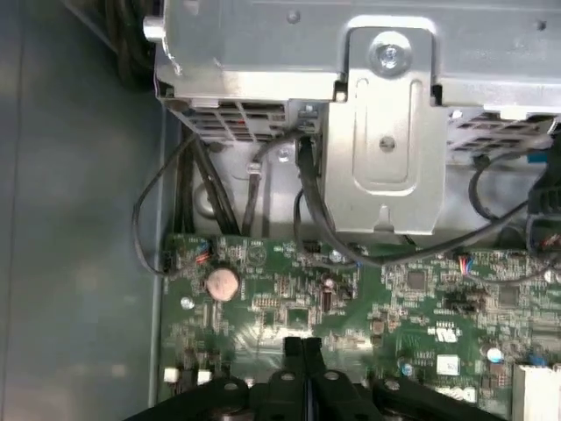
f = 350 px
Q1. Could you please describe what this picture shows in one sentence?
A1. A black gripper is over a green circuit board covered in small components, with dark cables and a silver metal housing beside it on a grey surface.

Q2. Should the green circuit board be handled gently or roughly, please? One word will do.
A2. Gently

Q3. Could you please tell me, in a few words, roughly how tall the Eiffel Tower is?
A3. About 330 metres

Q4. Range to the surface at column 330, row 288 in cm? Reply in plain English.
A4. Roughly 21.0 cm from the viewpoint.

